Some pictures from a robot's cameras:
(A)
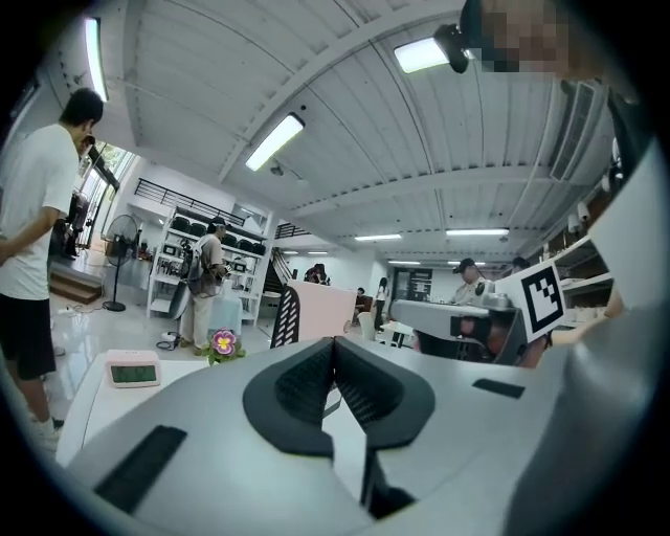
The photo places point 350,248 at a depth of 497 cm.
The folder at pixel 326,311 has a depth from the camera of 39 cm.
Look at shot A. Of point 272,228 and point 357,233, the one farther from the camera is point 357,233.
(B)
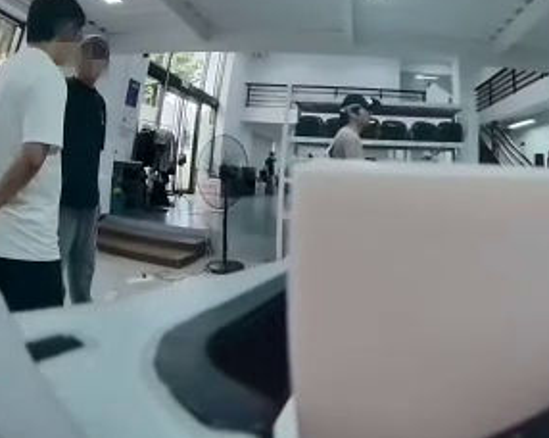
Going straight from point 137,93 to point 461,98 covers 528 cm.
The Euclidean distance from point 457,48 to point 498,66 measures 59 cm.
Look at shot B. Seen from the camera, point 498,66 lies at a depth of 245 cm.
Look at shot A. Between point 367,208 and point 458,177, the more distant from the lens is point 367,208.
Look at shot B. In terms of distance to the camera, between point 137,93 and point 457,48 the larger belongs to point 137,93.
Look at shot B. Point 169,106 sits 568 cm from the camera.
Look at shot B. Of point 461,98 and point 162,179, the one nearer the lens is point 461,98.
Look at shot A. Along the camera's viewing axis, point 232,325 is 195 cm out.
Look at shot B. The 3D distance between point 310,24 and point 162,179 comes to 400 cm.
